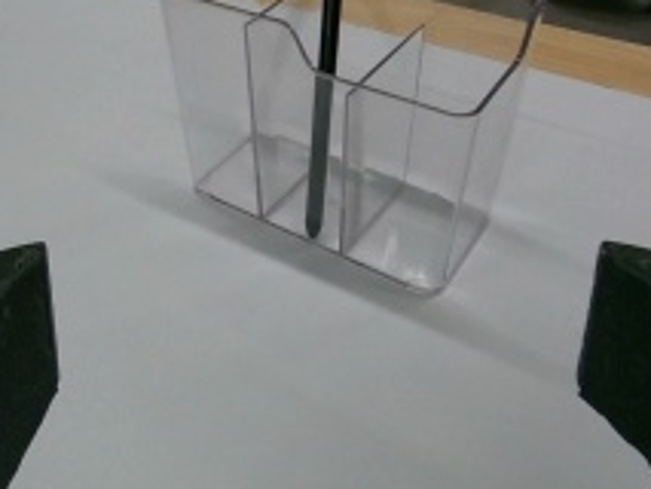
Which is the more faraway one, pixel (175, 178) or pixel (297, 404)? Use a full sentence.
Of pixel (175, 178) and pixel (297, 404), the one farther from the camera is pixel (175, 178).
depth of pixel (472, 200)
Tell me briefly.
The distance between the lens and pixel (472, 200) is 246 millimetres.
In this picture, how far from the camera is pixel (466, 456)? Tell me briefly.
The z-distance from the camera to pixel (466, 456) is 221 millimetres.
depth from camera for pixel (386, 242)
Tell me briefly.
Pixel (386, 242) appears at a camera distance of 261 millimetres.
Give the depth of pixel (261, 242) relative to the camera. Tell me briefly.
The camera's distance to pixel (261, 242) comes out to 288 millimetres.
600 millimetres: is pixel (178, 77) farther than that from the camera? Yes or no?
No
